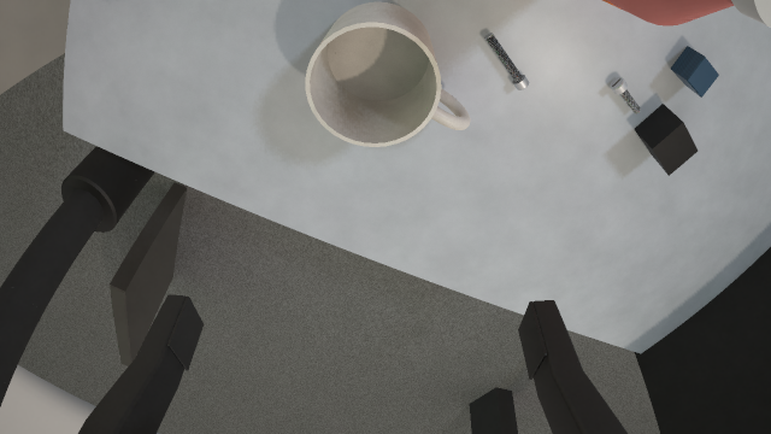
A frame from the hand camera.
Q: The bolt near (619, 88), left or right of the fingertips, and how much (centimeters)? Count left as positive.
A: -20.9
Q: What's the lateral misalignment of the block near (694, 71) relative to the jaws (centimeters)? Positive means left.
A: -27.5
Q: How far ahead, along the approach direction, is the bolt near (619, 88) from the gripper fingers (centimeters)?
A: 23.2
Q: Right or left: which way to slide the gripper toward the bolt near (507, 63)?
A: right
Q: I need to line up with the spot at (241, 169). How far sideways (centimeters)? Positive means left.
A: +13.8
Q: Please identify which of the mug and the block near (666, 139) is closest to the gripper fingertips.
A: mug
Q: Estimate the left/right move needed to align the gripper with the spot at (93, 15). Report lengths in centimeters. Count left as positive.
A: +26.6
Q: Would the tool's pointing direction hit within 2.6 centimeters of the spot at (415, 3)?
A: no
